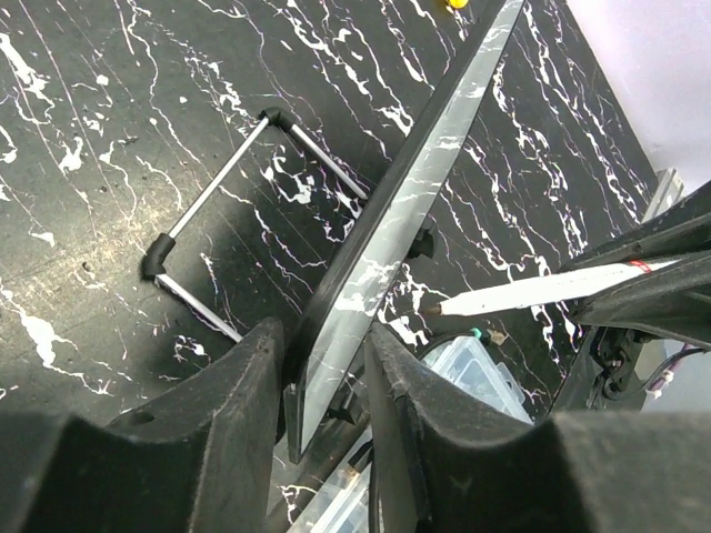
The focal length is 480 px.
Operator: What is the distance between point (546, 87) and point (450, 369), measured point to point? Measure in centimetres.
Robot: 40.0
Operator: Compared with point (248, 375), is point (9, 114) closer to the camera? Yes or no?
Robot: No
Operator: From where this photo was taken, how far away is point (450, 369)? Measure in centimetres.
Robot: 35.3
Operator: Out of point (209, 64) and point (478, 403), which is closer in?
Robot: point (478, 403)
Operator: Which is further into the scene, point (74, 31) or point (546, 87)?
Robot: point (546, 87)
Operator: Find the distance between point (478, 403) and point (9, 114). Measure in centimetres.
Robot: 28.6
